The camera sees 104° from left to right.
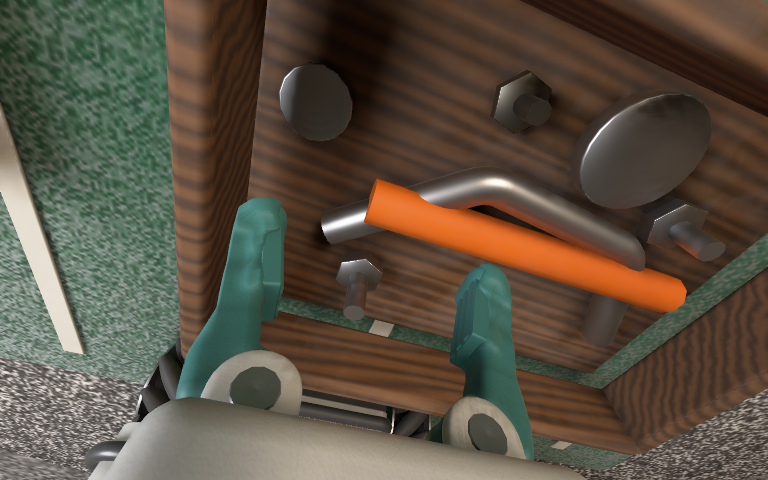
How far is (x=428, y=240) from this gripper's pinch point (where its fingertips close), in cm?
17.7

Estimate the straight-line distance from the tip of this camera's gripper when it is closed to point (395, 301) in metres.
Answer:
0.287

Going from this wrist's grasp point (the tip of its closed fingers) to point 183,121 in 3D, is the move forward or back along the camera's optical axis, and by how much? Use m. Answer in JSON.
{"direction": "forward", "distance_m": 0.048}

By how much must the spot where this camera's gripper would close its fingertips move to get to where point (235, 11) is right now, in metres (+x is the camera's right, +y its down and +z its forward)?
(-0.077, -0.128, 0.040)

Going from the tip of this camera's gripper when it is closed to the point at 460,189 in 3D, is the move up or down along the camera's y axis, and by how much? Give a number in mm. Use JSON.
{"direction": "up", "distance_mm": 51}

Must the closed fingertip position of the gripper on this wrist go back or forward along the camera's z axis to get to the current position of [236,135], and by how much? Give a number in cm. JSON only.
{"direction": "forward", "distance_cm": 9.0}

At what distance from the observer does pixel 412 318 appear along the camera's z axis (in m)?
0.417

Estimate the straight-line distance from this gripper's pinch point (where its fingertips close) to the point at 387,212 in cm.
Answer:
15.1

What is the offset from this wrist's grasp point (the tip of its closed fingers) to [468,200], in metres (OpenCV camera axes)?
(0.079, -0.041, 0.154)

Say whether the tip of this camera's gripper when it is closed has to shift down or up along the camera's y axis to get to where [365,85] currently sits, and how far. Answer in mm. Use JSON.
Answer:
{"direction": "up", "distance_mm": 136}

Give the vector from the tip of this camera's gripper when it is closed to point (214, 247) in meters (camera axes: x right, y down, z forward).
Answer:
(-0.128, 0.001, 0.111)

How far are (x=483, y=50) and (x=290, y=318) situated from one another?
0.331 meters

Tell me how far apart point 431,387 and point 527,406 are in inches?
5.05

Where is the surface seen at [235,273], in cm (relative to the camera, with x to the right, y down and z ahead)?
(-4.0, 0.9, 8.2)

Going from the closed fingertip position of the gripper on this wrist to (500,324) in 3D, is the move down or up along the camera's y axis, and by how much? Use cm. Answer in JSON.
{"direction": "down", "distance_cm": 2.3}

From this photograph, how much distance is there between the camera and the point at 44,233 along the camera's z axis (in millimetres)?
358

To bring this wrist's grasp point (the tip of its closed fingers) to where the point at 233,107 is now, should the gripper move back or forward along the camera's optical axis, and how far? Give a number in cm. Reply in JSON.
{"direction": "forward", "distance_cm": 7.2}

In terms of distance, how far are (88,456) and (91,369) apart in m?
0.289

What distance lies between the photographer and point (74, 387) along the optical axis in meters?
0.576

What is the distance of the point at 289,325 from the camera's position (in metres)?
0.353
